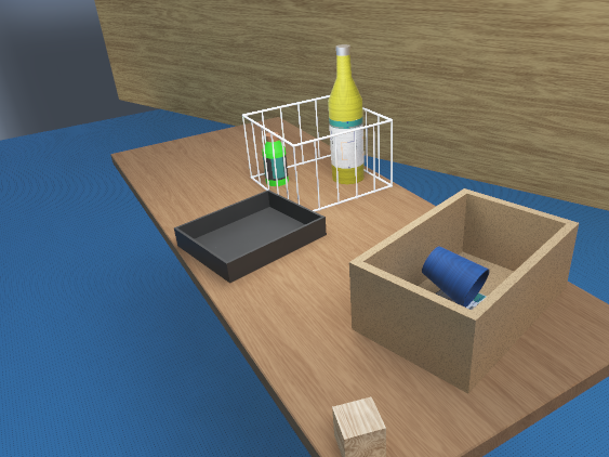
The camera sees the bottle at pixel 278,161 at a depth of 1.26 metres.
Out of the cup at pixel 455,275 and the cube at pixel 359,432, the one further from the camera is the cup.
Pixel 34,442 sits 1.82 metres from the camera.
